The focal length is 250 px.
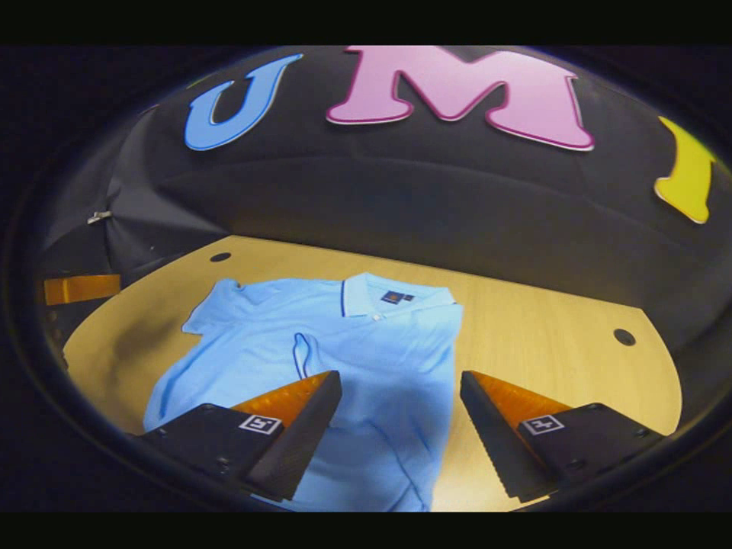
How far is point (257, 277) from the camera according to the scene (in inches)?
17.74

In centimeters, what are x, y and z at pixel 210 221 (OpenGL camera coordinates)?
(-44.9, 17.0, -57.9)

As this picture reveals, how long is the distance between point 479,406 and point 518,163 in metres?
0.36

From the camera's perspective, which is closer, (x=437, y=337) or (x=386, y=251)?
(x=437, y=337)

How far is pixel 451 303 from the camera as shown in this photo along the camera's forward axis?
357mm

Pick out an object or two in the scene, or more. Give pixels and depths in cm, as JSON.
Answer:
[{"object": "blue polo shirt", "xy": [361, 357], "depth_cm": 27.2}]

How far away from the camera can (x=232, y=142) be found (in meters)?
0.41

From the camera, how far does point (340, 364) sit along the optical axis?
0.849 feet

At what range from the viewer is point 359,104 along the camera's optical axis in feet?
0.96

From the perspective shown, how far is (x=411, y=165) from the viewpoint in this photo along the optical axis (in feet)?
1.14

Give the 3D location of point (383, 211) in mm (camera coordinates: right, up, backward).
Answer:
(30, 130, -429)

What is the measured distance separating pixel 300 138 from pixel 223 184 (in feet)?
0.85

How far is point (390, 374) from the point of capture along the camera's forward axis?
0.825 feet

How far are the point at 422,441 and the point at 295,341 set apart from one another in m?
0.20

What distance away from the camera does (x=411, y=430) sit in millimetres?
184

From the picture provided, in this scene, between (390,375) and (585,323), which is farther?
(585,323)

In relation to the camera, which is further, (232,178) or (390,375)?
(232,178)

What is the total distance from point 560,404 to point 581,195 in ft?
1.23
